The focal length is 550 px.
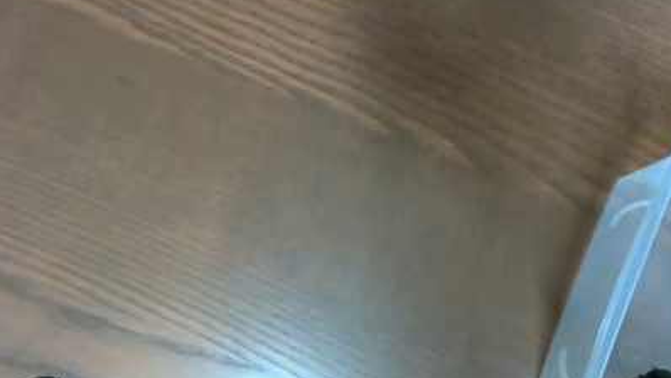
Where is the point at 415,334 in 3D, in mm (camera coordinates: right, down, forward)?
(55, 99, 368)

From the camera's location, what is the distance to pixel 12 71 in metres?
0.401

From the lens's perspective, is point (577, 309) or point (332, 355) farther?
point (332, 355)

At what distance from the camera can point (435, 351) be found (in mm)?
366

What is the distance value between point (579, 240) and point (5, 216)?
0.397m

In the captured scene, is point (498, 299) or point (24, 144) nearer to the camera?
point (498, 299)

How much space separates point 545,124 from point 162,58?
0.274m

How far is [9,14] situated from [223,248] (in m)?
0.229

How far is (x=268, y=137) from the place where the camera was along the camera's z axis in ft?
1.269

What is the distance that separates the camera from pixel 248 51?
394 millimetres

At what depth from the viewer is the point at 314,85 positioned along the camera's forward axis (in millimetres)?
389

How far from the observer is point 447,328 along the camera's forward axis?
0.367 meters

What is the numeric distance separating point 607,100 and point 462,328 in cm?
19.0

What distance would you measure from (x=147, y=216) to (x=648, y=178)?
322 millimetres

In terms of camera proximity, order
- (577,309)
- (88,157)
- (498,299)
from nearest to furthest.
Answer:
(577,309) < (498,299) < (88,157)

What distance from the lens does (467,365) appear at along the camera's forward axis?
1.193 ft

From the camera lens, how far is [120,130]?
39.2 cm

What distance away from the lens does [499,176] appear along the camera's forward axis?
37.6 cm

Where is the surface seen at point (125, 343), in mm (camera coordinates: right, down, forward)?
(-142, 105, 377)

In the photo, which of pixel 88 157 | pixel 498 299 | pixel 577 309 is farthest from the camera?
pixel 88 157

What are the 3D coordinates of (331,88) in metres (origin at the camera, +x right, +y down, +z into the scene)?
(-0.002, -0.070, 0.388)

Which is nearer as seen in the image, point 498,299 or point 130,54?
point 498,299

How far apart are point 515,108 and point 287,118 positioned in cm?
16.0
